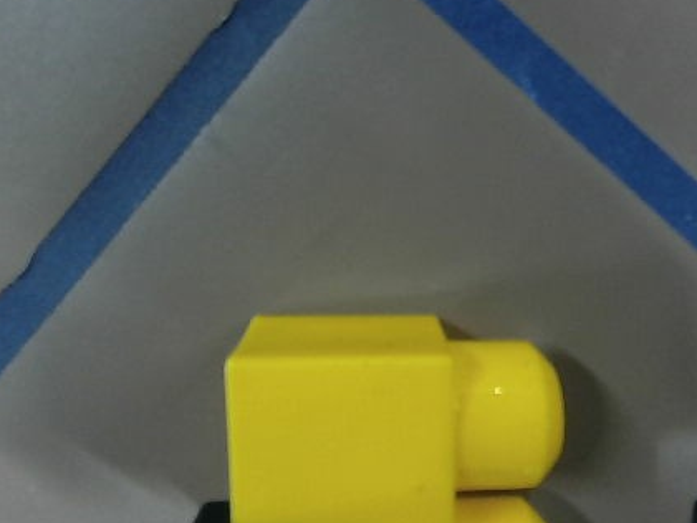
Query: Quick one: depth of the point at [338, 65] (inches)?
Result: 5.8in.
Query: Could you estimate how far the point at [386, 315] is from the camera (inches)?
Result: 6.1in.
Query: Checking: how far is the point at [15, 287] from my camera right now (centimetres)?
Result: 15.8cm.
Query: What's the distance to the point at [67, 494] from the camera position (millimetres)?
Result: 165mm.
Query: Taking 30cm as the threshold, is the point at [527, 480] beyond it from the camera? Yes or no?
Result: No.
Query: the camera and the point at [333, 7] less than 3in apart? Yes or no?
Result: No.
